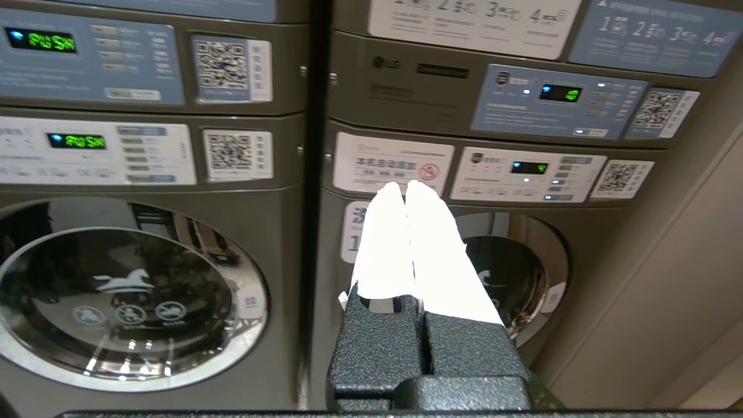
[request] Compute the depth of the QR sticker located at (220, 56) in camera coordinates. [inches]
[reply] approx. 20.1in
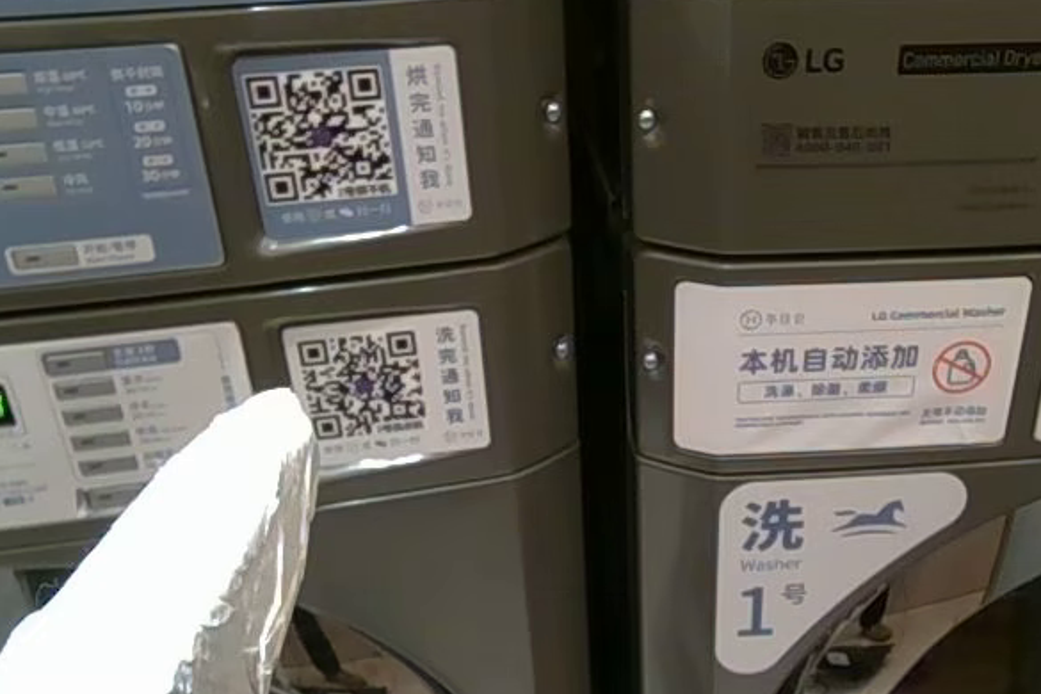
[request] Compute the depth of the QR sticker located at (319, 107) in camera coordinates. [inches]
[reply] approx. 21.0in
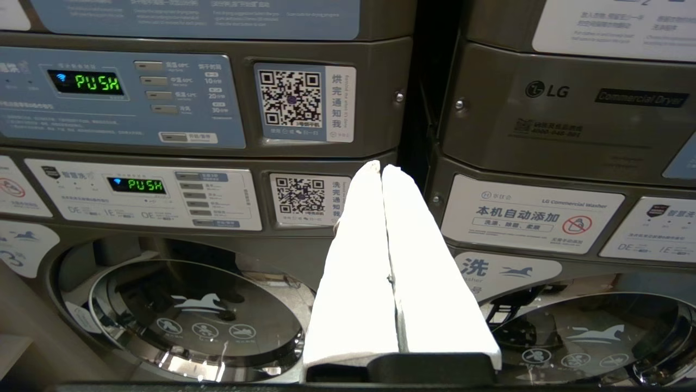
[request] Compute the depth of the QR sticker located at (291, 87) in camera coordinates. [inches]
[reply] approx. 14.0in
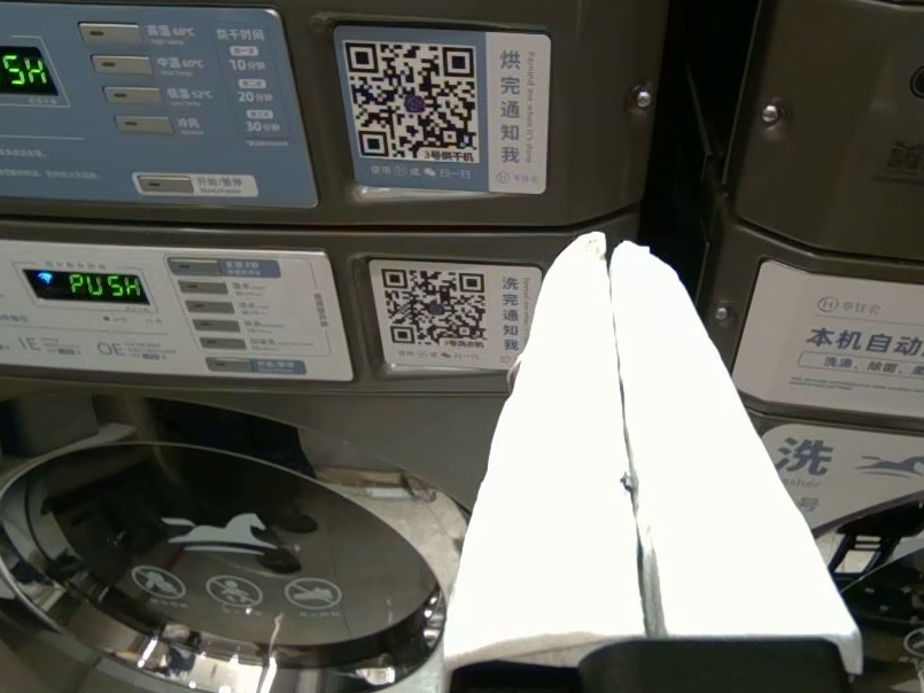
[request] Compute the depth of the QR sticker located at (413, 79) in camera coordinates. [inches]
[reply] approx. 13.9in
